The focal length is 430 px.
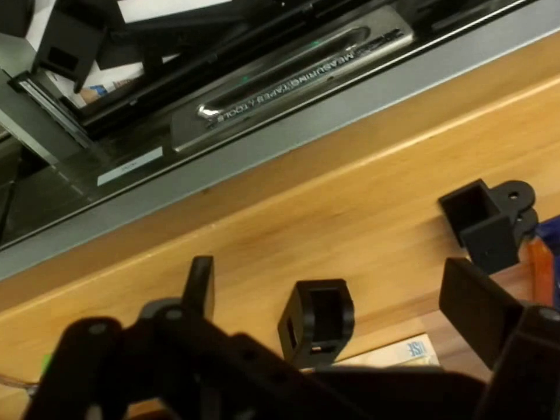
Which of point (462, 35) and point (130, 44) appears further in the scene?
point (130, 44)

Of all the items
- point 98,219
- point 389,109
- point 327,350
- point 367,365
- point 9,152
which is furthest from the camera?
point 367,365

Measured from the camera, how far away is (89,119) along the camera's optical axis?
0.433 metres

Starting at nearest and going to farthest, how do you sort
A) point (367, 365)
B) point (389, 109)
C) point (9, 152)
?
point (389, 109) < point (9, 152) < point (367, 365)

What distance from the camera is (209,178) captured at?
31.7cm

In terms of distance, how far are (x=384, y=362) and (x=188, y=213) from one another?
1.087 ft

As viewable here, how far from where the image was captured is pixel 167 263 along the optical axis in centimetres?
30.8

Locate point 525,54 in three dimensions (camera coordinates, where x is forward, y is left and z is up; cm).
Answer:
(27.5, -15.0, 9.5)

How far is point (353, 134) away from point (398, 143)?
0.102 feet

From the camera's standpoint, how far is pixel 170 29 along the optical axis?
1.340 feet

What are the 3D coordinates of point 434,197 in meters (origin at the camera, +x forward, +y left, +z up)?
(0.315, -0.110, 0.009)

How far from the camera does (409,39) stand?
320 millimetres

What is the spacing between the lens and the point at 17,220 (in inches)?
15.06

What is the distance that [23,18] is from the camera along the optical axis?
13.54 inches

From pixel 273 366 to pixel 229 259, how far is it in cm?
23.5

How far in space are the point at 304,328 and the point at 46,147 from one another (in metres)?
0.318

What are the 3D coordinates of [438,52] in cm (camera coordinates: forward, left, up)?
(30.4, -10.9, 10.9)

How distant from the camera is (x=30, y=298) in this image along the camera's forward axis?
0.314 metres

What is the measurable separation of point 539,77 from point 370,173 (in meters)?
0.109

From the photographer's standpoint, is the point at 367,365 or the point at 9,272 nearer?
the point at 9,272

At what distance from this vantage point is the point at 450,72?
0.289 meters

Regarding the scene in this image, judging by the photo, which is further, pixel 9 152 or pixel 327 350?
pixel 9 152

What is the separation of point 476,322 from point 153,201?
9.79 inches
